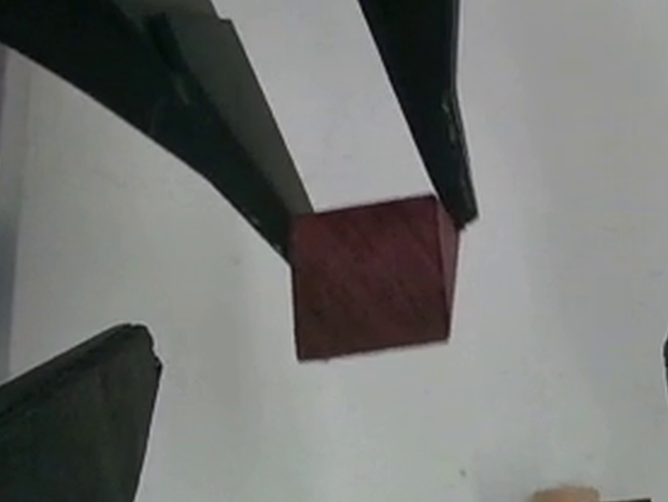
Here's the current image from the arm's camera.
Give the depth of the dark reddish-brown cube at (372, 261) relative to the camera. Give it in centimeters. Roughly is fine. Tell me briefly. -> The camera is separated from the dark reddish-brown cube at (372, 261) by 18 cm.
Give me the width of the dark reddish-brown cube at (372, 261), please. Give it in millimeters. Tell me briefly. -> Measured across, the dark reddish-brown cube at (372, 261) comes to 30 mm.
